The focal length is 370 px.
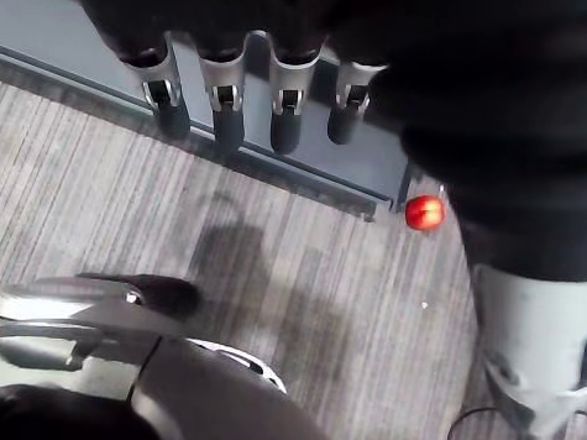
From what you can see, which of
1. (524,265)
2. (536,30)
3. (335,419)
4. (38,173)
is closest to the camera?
(536,30)

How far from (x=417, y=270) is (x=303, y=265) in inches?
8.23

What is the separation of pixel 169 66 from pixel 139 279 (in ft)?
1.61

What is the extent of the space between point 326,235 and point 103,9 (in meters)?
0.57

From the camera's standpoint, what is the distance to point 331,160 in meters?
0.50

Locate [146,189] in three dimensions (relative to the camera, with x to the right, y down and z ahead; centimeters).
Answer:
(-22.8, -4.7, 57.0)

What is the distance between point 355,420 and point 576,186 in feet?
2.10

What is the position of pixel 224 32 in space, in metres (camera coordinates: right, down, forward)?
(-0.016, -0.044, 0.090)

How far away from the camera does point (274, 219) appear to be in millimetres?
622

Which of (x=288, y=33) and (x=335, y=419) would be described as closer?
(x=288, y=33)

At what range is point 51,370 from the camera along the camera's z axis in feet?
0.44

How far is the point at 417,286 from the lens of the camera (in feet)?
2.21

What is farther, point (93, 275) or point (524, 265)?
point (93, 275)

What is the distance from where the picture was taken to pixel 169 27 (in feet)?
0.29

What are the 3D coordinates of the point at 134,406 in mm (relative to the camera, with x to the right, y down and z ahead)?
(-56, 65, 126)

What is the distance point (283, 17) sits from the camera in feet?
0.26

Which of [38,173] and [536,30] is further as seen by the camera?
[38,173]

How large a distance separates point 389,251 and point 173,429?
586 mm

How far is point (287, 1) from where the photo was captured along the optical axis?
6.9cm

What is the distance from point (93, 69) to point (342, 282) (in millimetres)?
472

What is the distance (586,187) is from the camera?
0.07 m

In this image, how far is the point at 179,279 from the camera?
56.7 cm

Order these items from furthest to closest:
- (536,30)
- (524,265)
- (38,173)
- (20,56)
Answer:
1. (38,173)
2. (20,56)
3. (524,265)
4. (536,30)
